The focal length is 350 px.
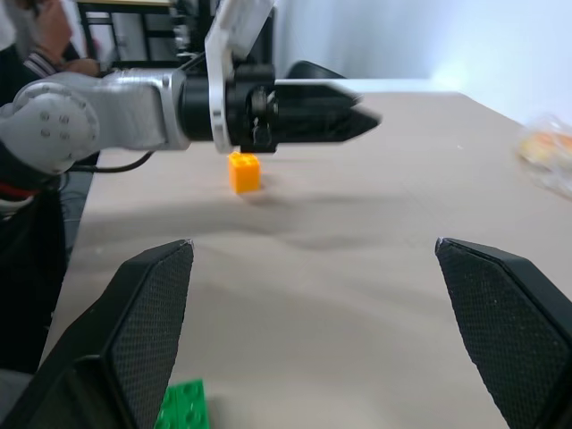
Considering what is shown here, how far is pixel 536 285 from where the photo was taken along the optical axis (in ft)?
0.227

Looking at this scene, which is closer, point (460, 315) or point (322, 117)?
point (460, 315)

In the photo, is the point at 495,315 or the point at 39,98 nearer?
the point at 495,315

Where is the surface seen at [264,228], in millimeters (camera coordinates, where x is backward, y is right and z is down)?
(-363, -18, 15)

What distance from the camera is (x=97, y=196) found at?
15.31 inches

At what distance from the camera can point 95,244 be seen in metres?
0.327

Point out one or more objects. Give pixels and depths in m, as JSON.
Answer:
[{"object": "orange-yellow cube", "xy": [243, 172], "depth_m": 0.401}]

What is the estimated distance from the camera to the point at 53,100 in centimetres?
24.0

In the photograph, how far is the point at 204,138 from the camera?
0.916ft

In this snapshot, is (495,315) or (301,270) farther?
(301,270)

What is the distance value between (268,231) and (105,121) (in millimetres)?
176

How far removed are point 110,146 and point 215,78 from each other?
0.099 metres

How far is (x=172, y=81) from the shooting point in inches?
10.12

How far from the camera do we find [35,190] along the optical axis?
0.287m

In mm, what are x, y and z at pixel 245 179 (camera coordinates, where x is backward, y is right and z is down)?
(-407, -42, -39)

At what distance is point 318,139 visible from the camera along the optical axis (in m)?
0.270

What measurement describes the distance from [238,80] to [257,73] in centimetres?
1.5

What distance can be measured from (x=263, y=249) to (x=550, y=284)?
0.277 meters
